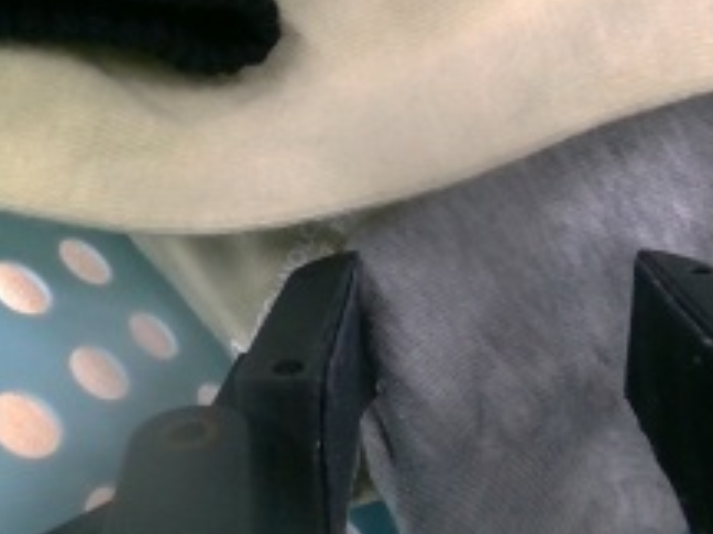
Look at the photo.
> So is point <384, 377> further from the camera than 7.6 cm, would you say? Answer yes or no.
yes
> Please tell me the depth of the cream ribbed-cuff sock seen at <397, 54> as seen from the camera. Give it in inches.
4.2 in
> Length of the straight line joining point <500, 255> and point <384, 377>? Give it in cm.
2.8 cm
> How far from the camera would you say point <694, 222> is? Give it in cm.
12.0 cm
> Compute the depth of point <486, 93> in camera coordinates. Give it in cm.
9.9 cm
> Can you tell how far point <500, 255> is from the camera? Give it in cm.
11.8 cm
